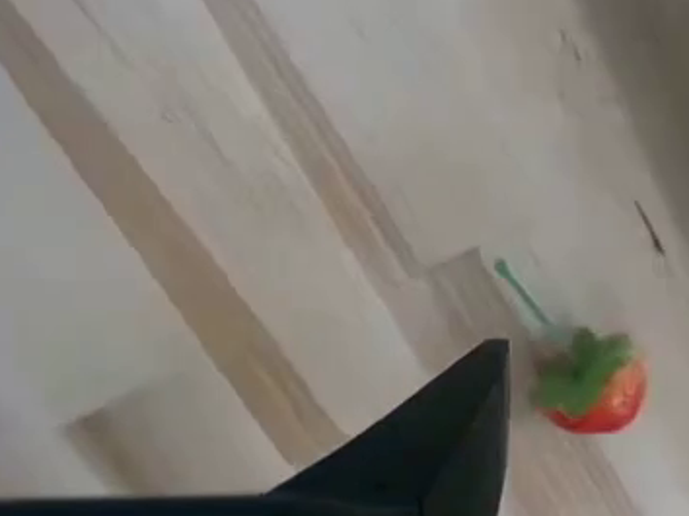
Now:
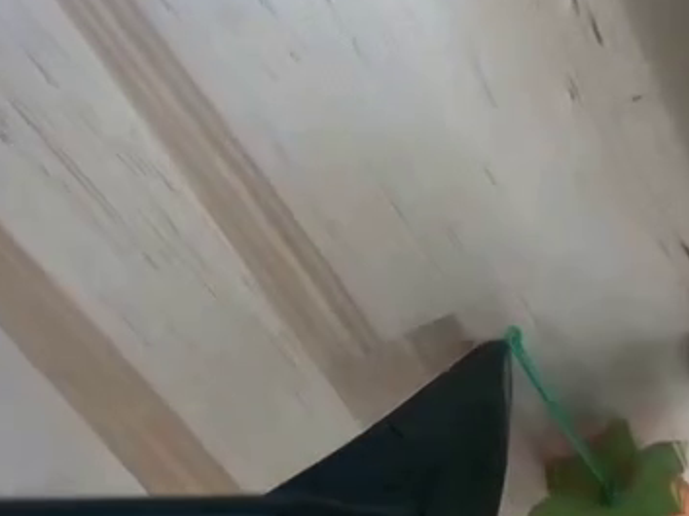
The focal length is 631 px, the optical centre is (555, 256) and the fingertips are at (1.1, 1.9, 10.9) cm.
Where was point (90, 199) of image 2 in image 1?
[223, 165]
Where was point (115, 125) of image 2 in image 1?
[246, 110]
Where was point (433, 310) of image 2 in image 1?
[462, 244]
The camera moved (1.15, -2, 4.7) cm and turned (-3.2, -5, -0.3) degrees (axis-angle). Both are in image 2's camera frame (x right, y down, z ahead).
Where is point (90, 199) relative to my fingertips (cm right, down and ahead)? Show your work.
Same point in image 1: (223, 165)
Lens distortion: small
Without the rotation = (223, 165) rotated by (3.2, 5, 0.3) degrees = (288, 132)
Parallax in x = 288 - 90 = 198 px
Pixels from centre = 288 - 555 = -267 px
Depth = (focal length * move right - pixels from centre * move ahead) / parallax = (631 * 1.15 - (-267) * 4.7) / 198 = (725.65 - (-1254.9)) / 198 = 1980.55 / 198 = 10.0 cm
Right of the camera = (x - centre x) * depth / focal length = (90 - 555) * 10.0 / 631 = -7.4 cm
Down from the camera = (y - centre y) * depth / focal length = (199 - 256) * 10.0 / 631 = -0.9 cm
From the fingertips = (right, down, depth) - fingertips = (-7.4, -0.9, 10.0) - (1.1, 1.9, 10.9) = (-8.5, -2.8, -0.9) cm
Would closing now pinch that exact spot? no
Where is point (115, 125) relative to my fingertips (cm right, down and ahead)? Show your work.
Same point in image 1: (246, 110)
Lens distortion: small
Without the rotation = (246, 110) rotated by (3.2, 5, 0.3) degrees = (309, 77)
Parallax in x = 309 - 115 = 194 px
Pixels from centre = 309 - 555 = -246 px
Depth = (focal length * move right - pixels from centre * move ahead) / parallax = (631 * 1.15 - (-246) * 4.7) / 194 = (725.65 - (-1156.2)) / 194 = 1881.85 / 194 = 9.7 cm
Right of the camera = (x - centre x) * depth / focal length = (115 - 555) * 9.7 / 631 = -6.8 cm
Down from the camera = (y - centre y) * depth / focal length = (125 - 256) * 9.7 / 631 = -2.0 cm
From the fingertips = (right, down, depth) - fingertips = (-6.8, -2.0, 9.7) - (1.1, 1.9, 10.9) = (-7.9, -3.9, -1.2) cm
Would closing now pinch that exact spot? no
